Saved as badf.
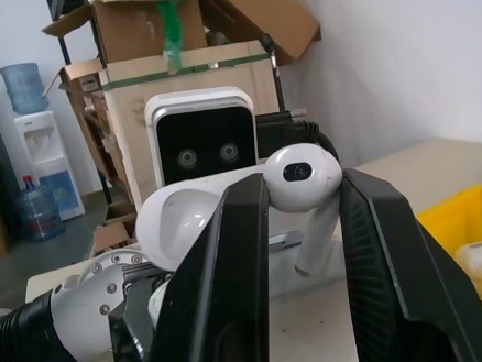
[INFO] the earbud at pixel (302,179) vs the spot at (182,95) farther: The spot at (182,95)
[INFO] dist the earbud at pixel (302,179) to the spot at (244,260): 34 mm
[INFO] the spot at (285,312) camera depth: 103 mm
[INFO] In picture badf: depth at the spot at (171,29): 1084 mm
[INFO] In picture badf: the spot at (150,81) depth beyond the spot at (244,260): 987 mm
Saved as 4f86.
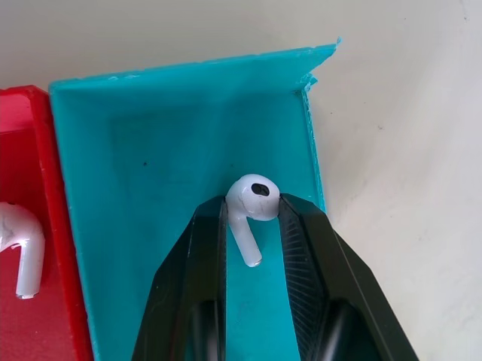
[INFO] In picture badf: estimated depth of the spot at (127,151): 1058 mm
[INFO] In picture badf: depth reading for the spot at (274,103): 1166 mm
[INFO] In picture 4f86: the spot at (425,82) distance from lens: 127 mm
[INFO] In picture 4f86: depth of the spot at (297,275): 74 mm
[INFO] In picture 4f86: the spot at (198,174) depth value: 111 mm
